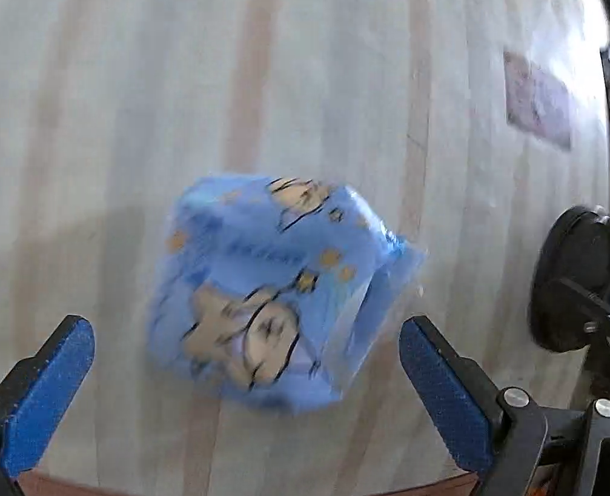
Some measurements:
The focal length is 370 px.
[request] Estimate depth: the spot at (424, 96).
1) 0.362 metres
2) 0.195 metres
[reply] 2
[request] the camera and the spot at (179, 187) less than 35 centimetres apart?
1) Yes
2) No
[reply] 1
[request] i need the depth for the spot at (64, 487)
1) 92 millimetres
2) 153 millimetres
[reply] 2
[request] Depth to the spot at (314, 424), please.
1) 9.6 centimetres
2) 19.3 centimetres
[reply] 2
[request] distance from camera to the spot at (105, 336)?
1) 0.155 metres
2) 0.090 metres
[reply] 1
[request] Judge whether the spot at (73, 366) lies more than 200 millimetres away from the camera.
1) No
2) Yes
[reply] 1
